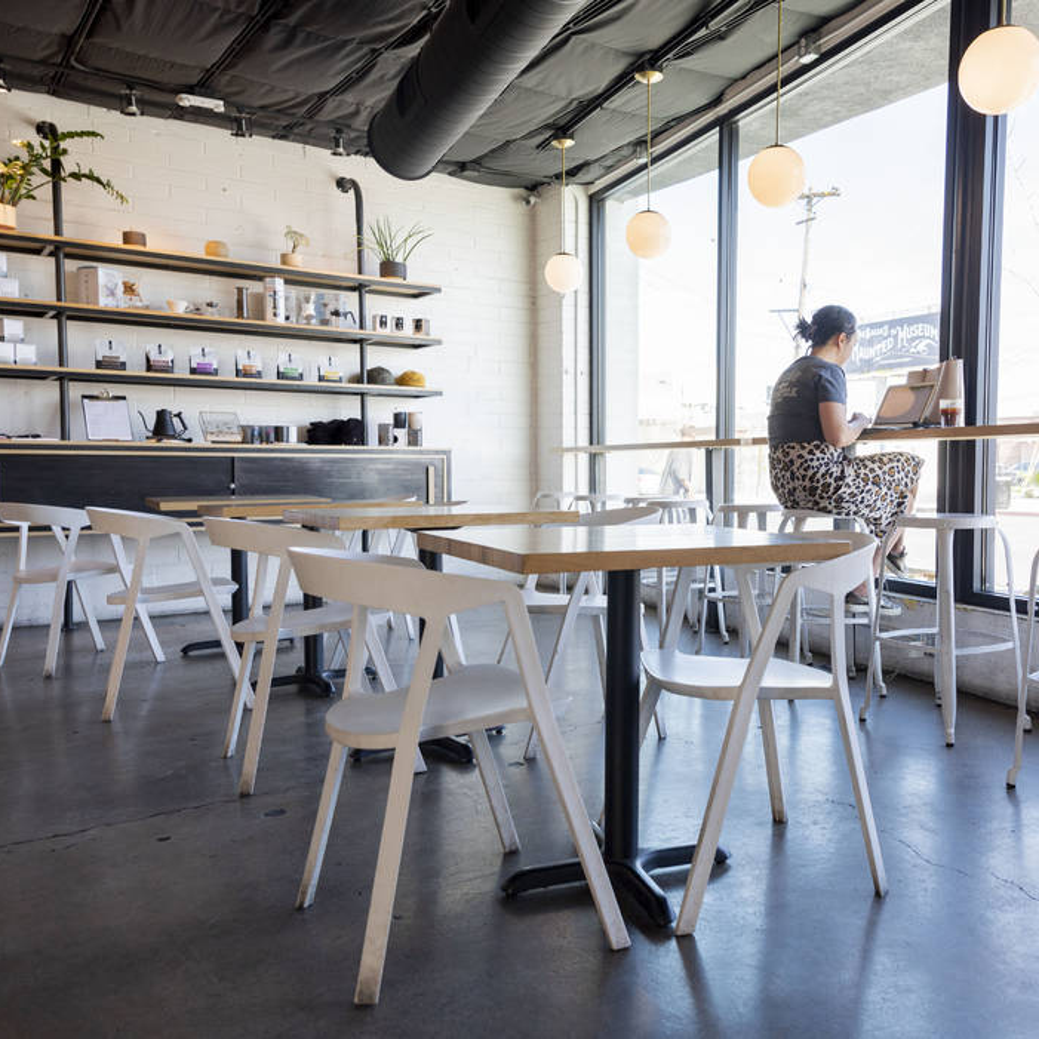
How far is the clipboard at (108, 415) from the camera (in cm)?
556.2
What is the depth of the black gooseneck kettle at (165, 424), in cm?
562.5
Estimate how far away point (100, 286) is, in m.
5.46
